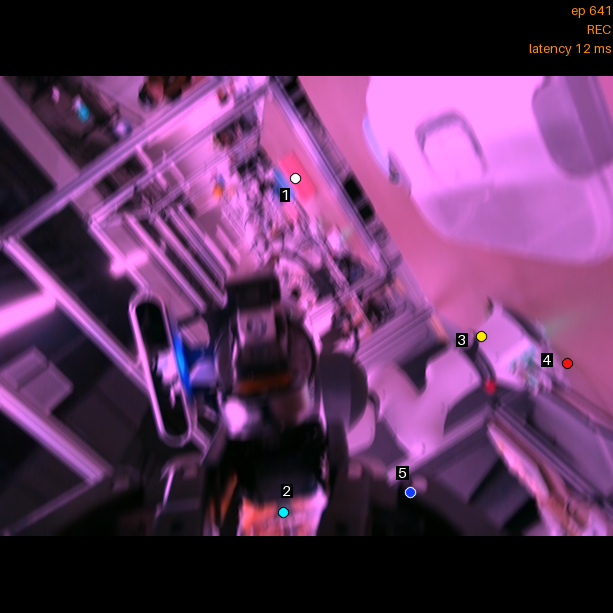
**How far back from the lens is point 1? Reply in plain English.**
Its depth is about 254.4 centimetres.

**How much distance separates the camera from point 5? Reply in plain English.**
Its depth is about 10.5 centimetres.

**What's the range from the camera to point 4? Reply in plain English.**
Roughly 78.4 centimetres from the viewpoint.

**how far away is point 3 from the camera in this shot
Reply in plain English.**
Around 89.8 centimetres.

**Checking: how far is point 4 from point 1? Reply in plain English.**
My estimate is 212.9 centimetres.

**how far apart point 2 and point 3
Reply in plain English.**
It comes to 87.2 centimetres.

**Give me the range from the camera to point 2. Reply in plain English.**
It's about 13.9 centimetres away.

